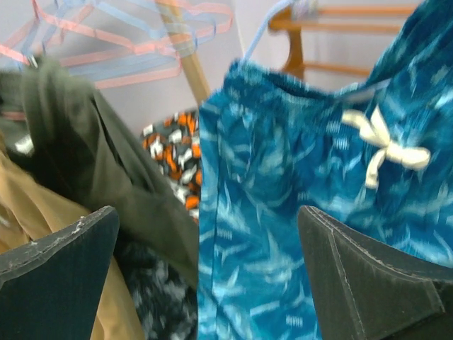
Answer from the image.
Which side should I shove the white tag seen at column 24, row 145 from, right or left, so it slides out of the frame across the more distant side edge?
[a] left
[b] right
Answer:
a
Should the camera swing left or right to carry the tan garment seen at column 39, row 212 away from the centre of the view?
[a] right
[b] left
Answer:
a
